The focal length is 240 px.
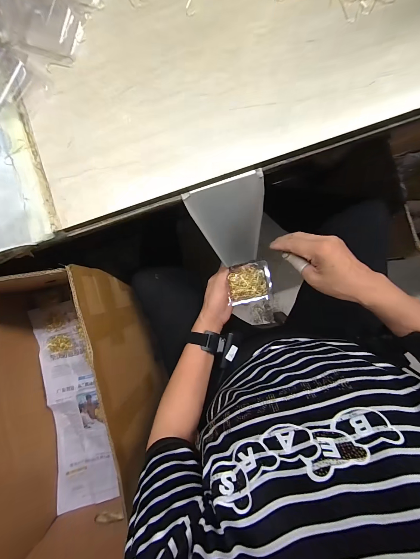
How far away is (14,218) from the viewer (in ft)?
1.18

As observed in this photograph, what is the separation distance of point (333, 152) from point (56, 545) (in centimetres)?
126.0

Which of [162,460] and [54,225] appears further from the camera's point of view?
[54,225]

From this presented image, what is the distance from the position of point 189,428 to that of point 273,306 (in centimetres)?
76.3

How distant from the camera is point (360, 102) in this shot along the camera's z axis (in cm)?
32.3

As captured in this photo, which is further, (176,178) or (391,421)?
(176,178)

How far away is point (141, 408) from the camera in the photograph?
1.585ft

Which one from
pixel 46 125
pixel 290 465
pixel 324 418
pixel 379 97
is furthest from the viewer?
pixel 46 125

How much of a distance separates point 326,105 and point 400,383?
13.78 inches

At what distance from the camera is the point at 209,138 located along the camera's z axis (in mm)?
341

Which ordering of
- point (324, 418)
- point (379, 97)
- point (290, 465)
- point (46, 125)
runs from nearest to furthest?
1. point (290, 465)
2. point (324, 418)
3. point (379, 97)
4. point (46, 125)

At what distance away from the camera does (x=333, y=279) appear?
1.010ft

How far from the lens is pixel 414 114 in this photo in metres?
0.32

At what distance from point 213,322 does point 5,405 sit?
0.53m

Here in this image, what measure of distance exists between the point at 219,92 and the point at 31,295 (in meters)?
0.68

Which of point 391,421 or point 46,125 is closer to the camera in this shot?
point 391,421

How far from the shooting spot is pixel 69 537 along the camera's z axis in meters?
0.60

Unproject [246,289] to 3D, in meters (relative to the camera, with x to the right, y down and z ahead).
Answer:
(0.072, 0.020, 0.485)

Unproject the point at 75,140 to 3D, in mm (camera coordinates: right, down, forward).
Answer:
(-193, -201, 352)

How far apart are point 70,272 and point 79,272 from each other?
0.077 feet

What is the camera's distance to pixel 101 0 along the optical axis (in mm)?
339

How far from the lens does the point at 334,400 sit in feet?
0.84

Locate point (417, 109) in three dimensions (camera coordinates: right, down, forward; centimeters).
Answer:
(27.1, -22.2, 32.0)
